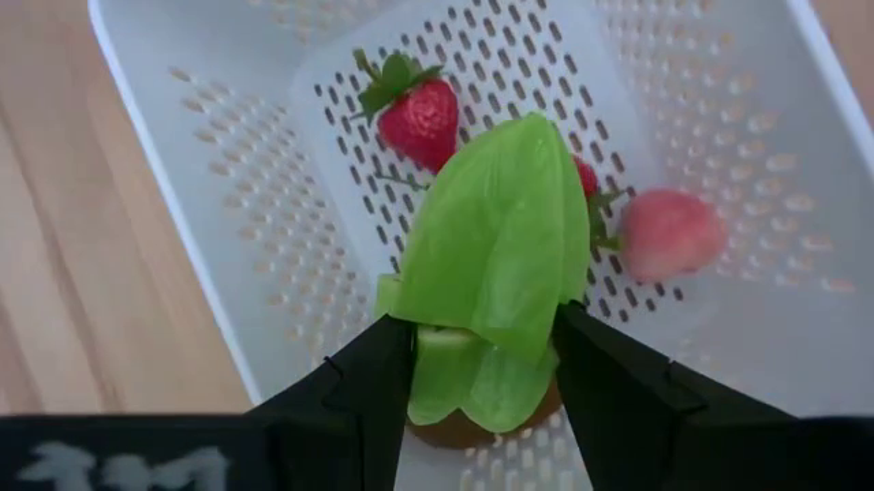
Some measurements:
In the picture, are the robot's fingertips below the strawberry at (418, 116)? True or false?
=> True.
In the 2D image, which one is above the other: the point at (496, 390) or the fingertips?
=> In the 2D image, the fingertips are above the point at (496, 390).
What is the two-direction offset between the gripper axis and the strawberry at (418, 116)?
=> Shift 1.8 centimeters to the left and 4.4 centimeters up.
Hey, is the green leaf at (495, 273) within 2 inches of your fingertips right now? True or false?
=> True.
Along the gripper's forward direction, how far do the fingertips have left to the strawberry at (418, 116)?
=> 6.9 centimeters or so.
